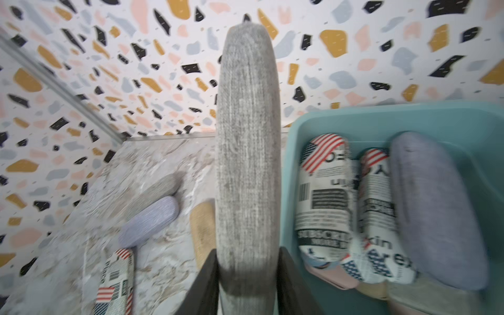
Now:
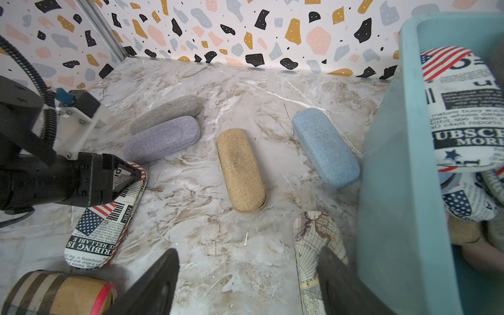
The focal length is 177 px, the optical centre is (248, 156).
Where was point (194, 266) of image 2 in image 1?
out of view
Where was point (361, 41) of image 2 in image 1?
[300, 101]
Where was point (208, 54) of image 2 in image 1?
[186, 128]
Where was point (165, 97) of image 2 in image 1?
[153, 176]
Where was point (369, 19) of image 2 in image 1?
[299, 87]
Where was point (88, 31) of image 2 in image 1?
[91, 131]
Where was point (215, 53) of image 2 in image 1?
[191, 126]
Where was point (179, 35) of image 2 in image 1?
[160, 118]
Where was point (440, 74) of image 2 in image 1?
[318, 167]
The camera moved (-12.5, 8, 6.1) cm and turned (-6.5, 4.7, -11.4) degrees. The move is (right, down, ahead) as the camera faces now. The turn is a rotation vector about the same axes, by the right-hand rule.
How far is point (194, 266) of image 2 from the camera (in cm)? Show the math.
In image 1: out of view, so can't triangulate
Depth by eye ≈ 25.7 cm
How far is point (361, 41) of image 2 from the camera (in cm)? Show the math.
In image 1: (300, 101)
Lens distortion: small, but non-square pixels can throw off triangulation
Depth by eye ≈ 39.6 cm
